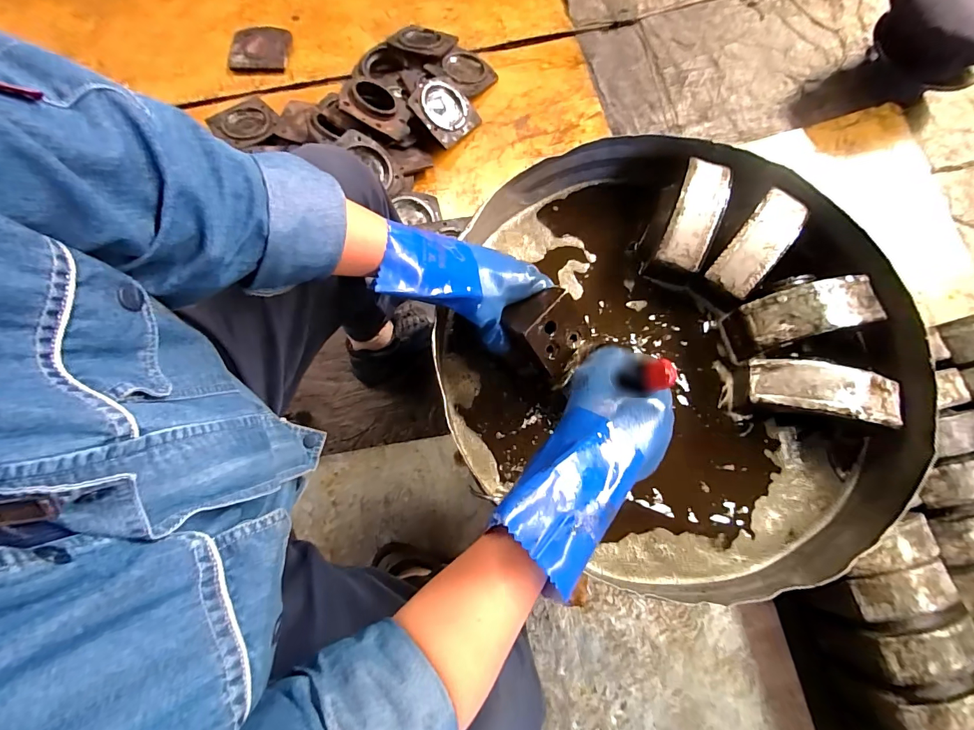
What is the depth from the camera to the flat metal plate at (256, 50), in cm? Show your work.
Opposite edges: (229, 49), (291, 49)
Physical size across the view ≈ 18.2 cm
Apparent size = 291 - 229 = 62 px
Focal length ≈ 420 px
Distance from the camera = focal length * physical size / apparent size = 420 * 18.2 / 62 = 123.3 cm
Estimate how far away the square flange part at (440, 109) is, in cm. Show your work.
Opposite edges: (420, 82), (464, 137)
Physical size across the view ≈ 17.8 cm
Apparent size = sqrt((464 - 420)^2 + (137 - 82)^2) = 70 px
Distance from the camera = focal length * physical size / apparent size = 420 * 17.8 / 70 = 106.8 cm
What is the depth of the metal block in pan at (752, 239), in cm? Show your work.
Opposite edges: (796, 199), (724, 291)
Physical size across the view ≈ 15.2 cm
Apparent size = sqrt((796 - 724)^2 + (291 - 199)^2) = 117 px
Distance from the camera = focal length * physical size / apparent size = 420 * 15.2 / 117 = 54.6 cm
